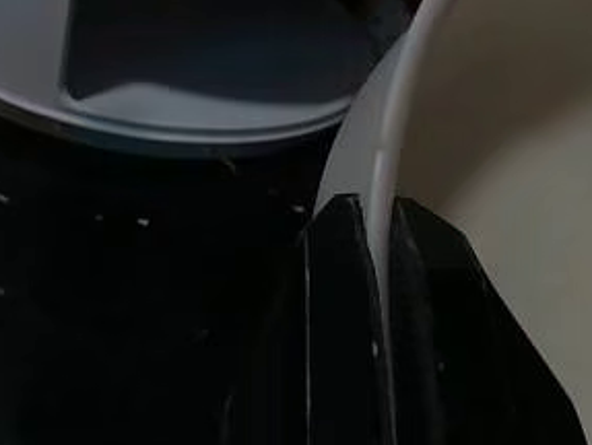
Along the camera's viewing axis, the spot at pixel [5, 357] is 25.7 cm out.
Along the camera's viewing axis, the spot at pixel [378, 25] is 43.2 cm out.
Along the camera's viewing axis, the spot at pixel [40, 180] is 32.4 cm out.
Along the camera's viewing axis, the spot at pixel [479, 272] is 8.4 cm out.
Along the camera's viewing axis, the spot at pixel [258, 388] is 7.5 cm out.
